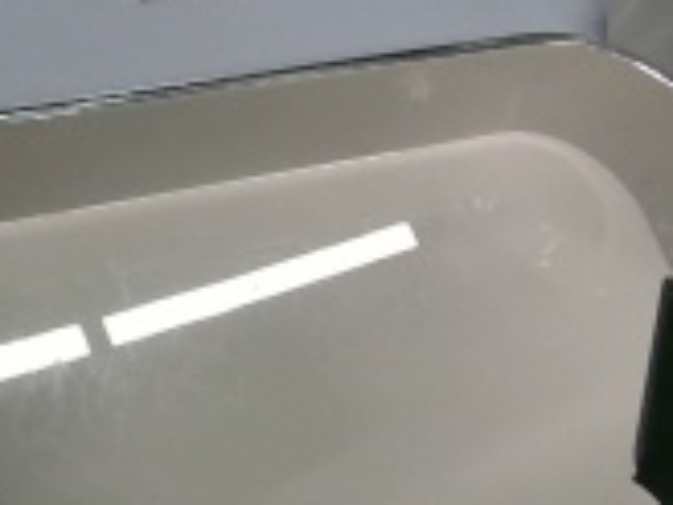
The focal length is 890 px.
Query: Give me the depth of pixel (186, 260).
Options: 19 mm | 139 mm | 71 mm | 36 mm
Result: 139 mm
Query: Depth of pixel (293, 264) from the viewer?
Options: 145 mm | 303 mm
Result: 145 mm
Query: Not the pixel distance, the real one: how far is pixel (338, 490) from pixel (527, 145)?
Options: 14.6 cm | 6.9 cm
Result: 6.9 cm
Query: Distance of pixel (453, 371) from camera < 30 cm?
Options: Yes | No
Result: Yes
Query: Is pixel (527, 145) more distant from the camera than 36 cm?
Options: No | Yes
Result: No
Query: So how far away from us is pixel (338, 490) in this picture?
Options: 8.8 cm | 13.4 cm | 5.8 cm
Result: 13.4 cm
